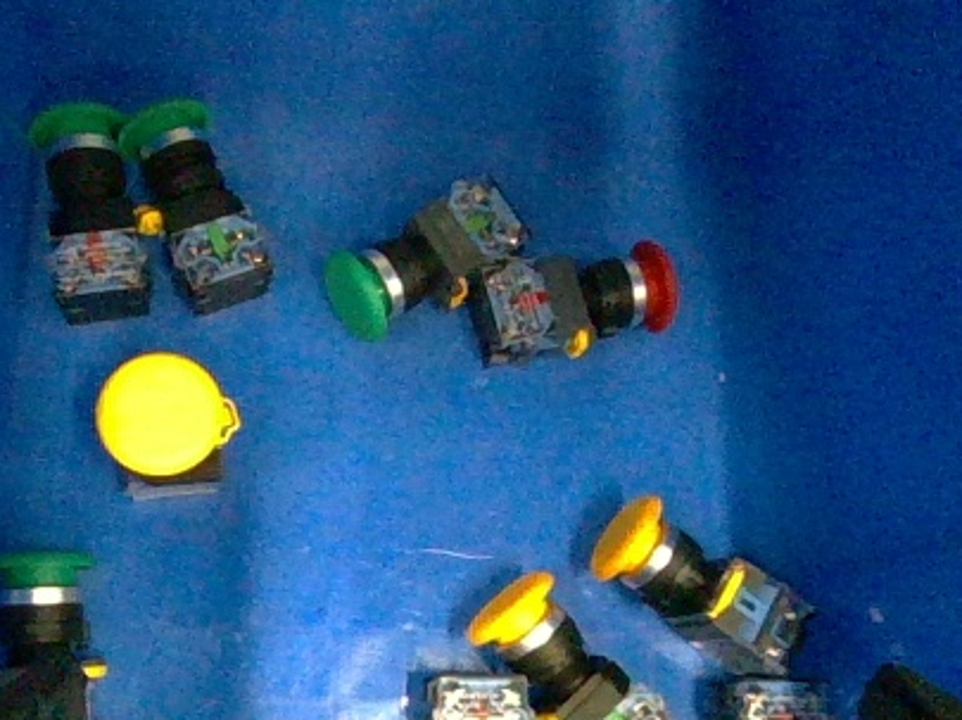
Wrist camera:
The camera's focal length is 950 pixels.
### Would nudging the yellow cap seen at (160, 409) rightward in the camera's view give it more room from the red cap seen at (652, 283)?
no

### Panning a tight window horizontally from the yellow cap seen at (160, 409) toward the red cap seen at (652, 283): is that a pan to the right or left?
right

